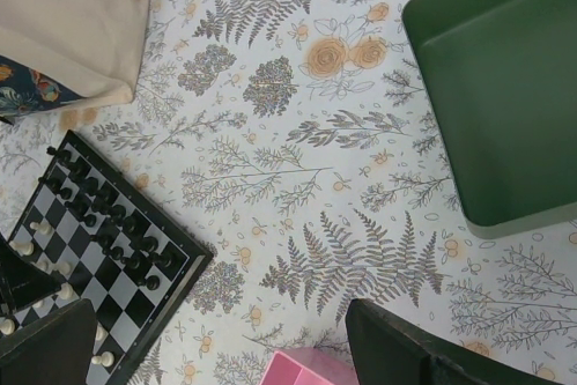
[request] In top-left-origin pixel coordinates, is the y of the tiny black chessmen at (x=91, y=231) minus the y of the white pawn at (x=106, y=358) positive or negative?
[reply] Negative.
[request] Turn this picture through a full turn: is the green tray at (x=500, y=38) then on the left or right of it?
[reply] Right.
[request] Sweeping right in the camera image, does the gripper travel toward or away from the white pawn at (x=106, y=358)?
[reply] Away from.
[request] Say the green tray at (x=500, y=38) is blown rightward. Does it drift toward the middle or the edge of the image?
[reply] The edge.
